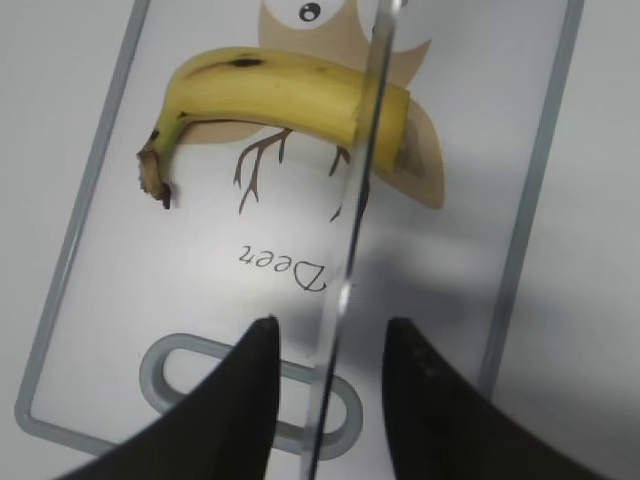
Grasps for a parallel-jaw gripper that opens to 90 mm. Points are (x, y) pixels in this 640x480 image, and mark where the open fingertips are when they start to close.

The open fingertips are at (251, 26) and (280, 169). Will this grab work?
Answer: Yes

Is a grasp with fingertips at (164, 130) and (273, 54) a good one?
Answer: No

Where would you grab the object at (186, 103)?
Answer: [[256, 34], [277, 160]]

